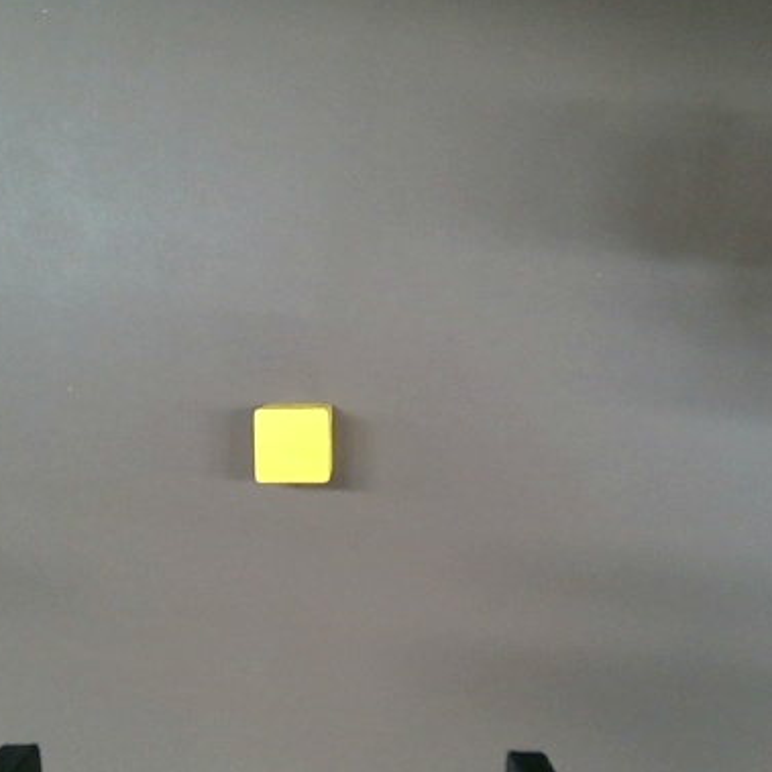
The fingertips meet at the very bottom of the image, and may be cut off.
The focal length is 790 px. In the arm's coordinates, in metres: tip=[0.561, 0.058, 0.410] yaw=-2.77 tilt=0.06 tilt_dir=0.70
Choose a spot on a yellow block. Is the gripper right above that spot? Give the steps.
Yellow block: pixel (294, 430)
Spot straight below the gripper: (347, 488)
Gap right in the image ≈ -0.034 m
Gap up in the image ≈ 0.045 m
Image right, in the arm's axes = (cos(yaw), sin(yaw)) = (cos(-2.77), sin(-2.77)) = (-0.932, -0.363)
Image up, in the arm's axes = (-sin(yaw), cos(yaw)) = (0.363, -0.932)
Move = gap right × image right + gap up × image up = -0.034 × (-0.932, -0.363) + 0.045 × (0.363, -0.932) = (0.048, -0.030) m
New position = tip + move = (0.561, 0.058) + (0.048, -0.030) = (0.609, 0.028) m
Distance to move = √(0.048² + (-0.030)²) = 0.057 m
Lined up (within 0.02 m)? 0.057 ≥ 0.02, so no
